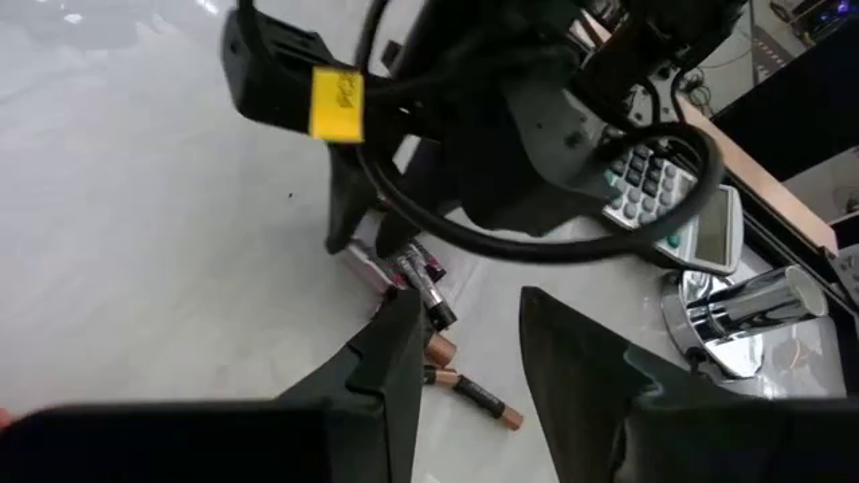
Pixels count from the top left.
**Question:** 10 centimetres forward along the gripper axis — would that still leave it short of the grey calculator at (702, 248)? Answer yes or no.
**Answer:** yes

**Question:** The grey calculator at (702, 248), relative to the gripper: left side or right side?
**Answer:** right

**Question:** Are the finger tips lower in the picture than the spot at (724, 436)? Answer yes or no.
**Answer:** no

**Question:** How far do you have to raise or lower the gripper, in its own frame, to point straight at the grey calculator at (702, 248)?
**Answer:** down 7.4 centimetres

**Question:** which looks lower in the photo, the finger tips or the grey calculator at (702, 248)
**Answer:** the finger tips

